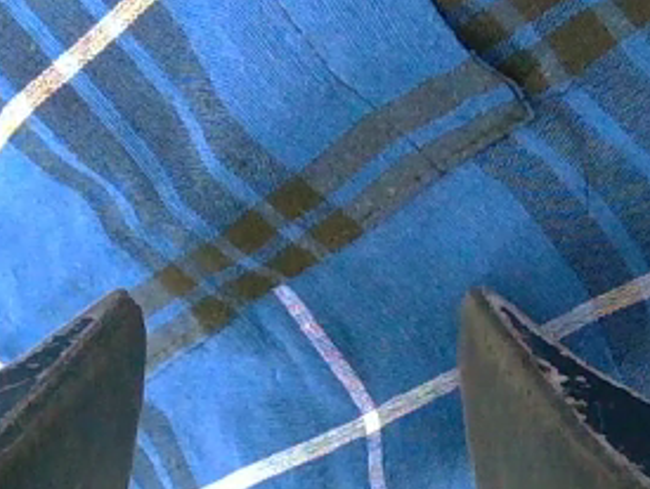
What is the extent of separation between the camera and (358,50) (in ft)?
0.423

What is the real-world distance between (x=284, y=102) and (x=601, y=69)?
0.046m

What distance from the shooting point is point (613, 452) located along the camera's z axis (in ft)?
0.283

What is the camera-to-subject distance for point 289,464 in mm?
171

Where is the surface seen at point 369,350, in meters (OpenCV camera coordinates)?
(0.007, 0.017, 0.156)

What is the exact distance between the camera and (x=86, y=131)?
0.151 metres

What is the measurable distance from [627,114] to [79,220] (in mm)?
93

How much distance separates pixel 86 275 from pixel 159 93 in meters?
0.042

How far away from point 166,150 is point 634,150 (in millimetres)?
72

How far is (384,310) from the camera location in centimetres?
15.2

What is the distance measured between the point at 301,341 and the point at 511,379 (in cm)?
5.5

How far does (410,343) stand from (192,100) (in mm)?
52

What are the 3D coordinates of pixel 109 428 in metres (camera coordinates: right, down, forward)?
(-0.028, 0.024, 0.124)

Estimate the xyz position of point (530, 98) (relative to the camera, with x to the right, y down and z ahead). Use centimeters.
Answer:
(2.8, -2.0, 12.7)

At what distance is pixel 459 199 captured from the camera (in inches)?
5.48

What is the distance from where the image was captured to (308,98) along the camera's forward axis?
0.445ft

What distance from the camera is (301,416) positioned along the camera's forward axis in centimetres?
16.7

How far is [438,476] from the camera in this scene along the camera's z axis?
0.157 metres
